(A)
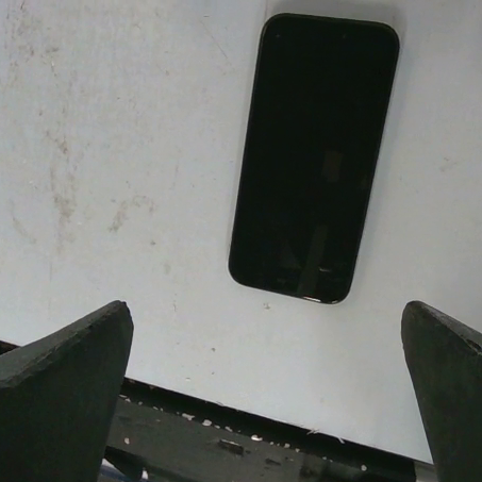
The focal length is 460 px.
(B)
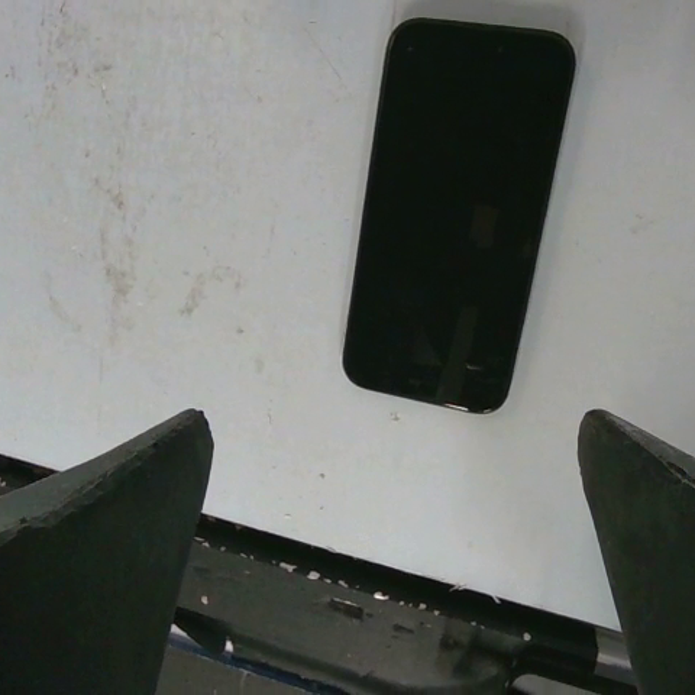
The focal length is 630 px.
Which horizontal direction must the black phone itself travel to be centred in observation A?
left

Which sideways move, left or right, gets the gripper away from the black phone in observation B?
left

